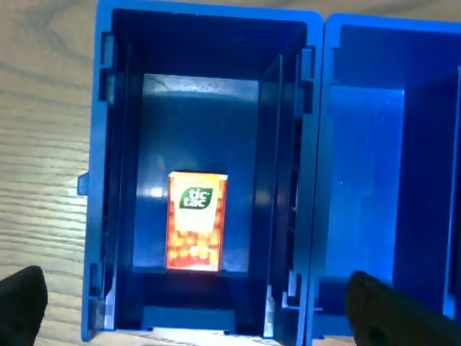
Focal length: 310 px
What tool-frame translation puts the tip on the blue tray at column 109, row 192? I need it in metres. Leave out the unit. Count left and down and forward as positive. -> +0.040, -0.004, +0.049
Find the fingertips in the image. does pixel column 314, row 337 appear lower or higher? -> lower
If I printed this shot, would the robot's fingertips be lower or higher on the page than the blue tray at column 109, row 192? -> lower
